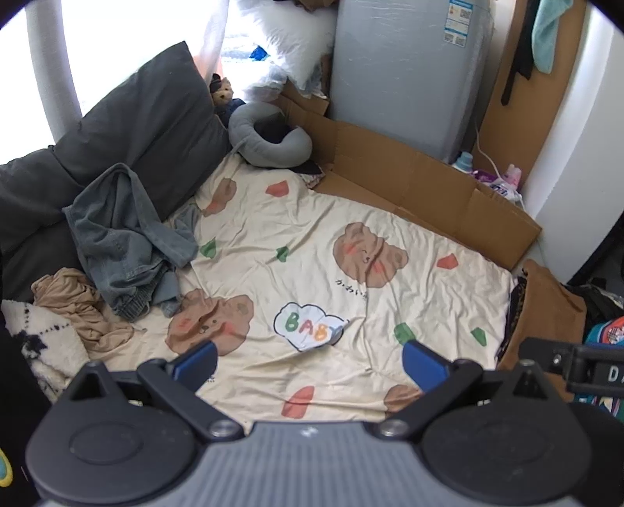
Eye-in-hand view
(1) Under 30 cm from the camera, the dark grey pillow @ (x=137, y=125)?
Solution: Nope
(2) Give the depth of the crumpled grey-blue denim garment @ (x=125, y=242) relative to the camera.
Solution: About 59.4 cm
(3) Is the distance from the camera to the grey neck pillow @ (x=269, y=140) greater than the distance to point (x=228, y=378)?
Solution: Yep
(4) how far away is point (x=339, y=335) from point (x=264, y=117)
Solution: About 74.2 cm
